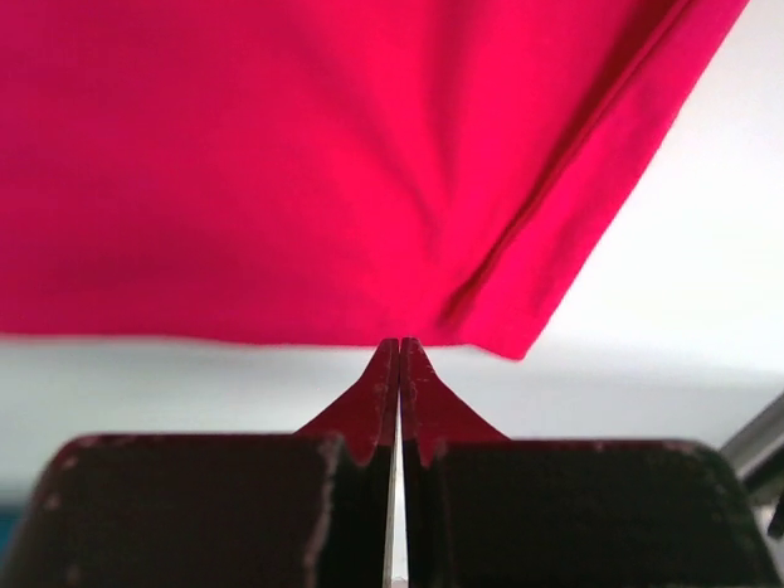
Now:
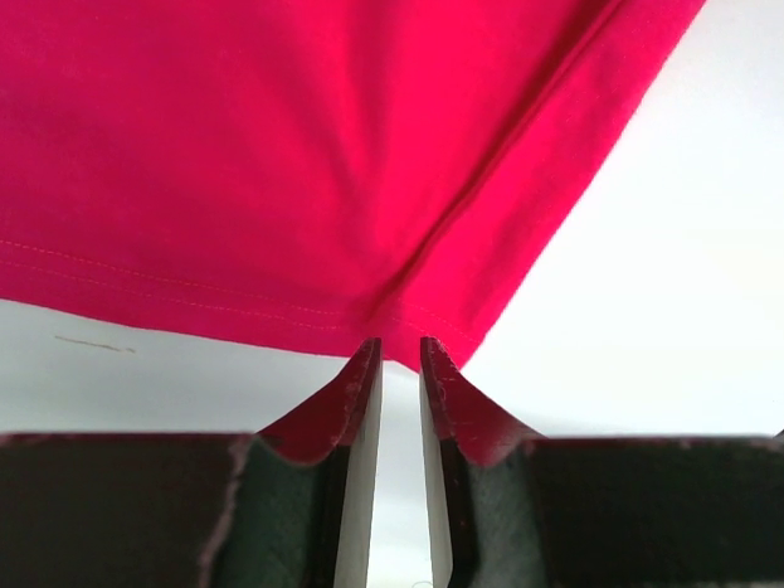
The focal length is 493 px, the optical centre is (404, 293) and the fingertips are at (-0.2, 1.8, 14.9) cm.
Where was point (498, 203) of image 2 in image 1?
[559, 210]
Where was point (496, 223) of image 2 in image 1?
[558, 226]
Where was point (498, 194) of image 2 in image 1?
[559, 203]
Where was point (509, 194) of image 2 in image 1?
[567, 202]
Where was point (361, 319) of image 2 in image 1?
[442, 314]
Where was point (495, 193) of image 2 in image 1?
[556, 202]
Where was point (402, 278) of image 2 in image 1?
[477, 279]
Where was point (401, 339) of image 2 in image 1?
[480, 330]
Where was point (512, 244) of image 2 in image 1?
[570, 244]
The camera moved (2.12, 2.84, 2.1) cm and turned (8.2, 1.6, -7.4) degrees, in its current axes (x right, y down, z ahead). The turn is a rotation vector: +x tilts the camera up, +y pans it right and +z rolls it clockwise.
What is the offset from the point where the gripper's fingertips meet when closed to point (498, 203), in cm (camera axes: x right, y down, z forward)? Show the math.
In image 1: (559, 210)
Lens distortion: small
With the camera's turn undone = (559, 210) rotated by (-8.2, -1.6, 7.4) degrees = (547, 301)
Parallax in y = 301 - 203 = 98 px
Pixels from centre = 301 - 293 = 8 px
Depth = (focal length × move down - pixels from centre × move ahead) / parallax = (493 × 2.84 - 8 × 2.1) / 98 = (1400.12 - 16.8) / 98 = 1383.32 / 98 = 14.1 cm
Right of the camera = (x - centre x) × depth / focal length = (498 - 404) × 14.1 / 493 = 2.7 cm
Down from the camera = (y - centre y) × depth / focal length = (203 - 293) × 14.1 / 493 = -2.6 cm
Offset = (right, down, depth) - fingertips = (2.7, -2.6, 14.1) - (-0.2, 1.8, 14.9) = (2.9, -4.4, -0.8) cm
Would closing now pinch that exact spot? no
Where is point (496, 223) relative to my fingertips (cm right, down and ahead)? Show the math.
In image 1: (558, 226)
Lens distortion: small
With the camera's turn undone = (558, 226) rotated by (-8.2, -1.6, 7.4) degrees = (545, 316)
Parallax in y = 316 - 223 = 93 px
Pixels from centre = 316 - 293 = 23 px
Depth = (focal length × move down - pixels from centre × move ahead) / parallax = (493 × 2.84 - 23 × 2.1) / 93 = (1400.12 - 48.3) / 93 = 1351.82 / 93 = 14.5 cm
Right of the camera = (x - centre x) × depth / focal length = (496 - 404) × 14.5 / 493 = 2.7 cm
Down from the camera = (y - centre y) × depth / focal length = (223 - 293) × 14.5 / 493 = -2.1 cm
Offset = (right, down, depth) - fingertips = (2.7, -2.1, 14.5) - (-0.2, 1.8, 14.9) = (2.9, -3.9, -0.4) cm
Would closing now pinch that exact spot? no
